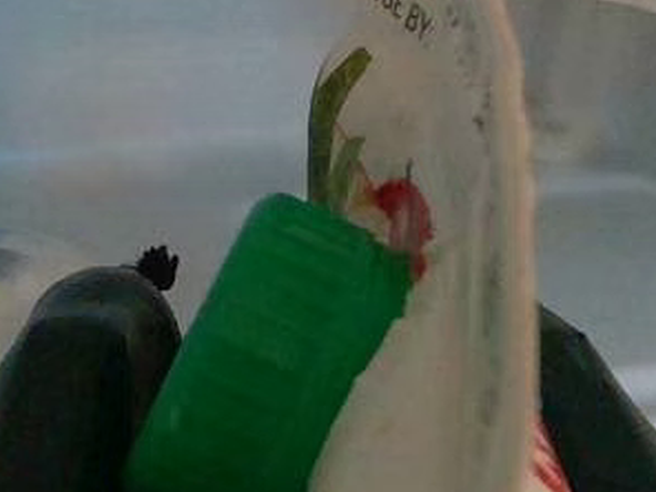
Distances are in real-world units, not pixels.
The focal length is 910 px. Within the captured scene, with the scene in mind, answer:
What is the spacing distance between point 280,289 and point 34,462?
0.022m

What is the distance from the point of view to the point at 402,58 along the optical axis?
85 mm

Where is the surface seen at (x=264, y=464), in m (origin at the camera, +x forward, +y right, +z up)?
(0.067, -0.005, -0.016)

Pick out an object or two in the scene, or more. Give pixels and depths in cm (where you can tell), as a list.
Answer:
- white carton (453, 413)
- green screw cap (262, 380): 6.8 cm

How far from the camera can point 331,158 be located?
0.095 m

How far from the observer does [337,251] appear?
0.073 m

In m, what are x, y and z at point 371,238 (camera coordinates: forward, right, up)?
(0.075, 0.003, 0.001)

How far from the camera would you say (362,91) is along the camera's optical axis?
0.300 ft

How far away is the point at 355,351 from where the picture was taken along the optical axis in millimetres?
70

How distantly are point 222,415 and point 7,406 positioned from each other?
0.052 ft

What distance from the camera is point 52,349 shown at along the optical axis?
6.9 centimetres

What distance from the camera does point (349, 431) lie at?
2.63 inches

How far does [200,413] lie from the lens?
68mm

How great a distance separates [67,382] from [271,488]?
17mm

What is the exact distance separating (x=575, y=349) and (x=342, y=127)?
33 millimetres
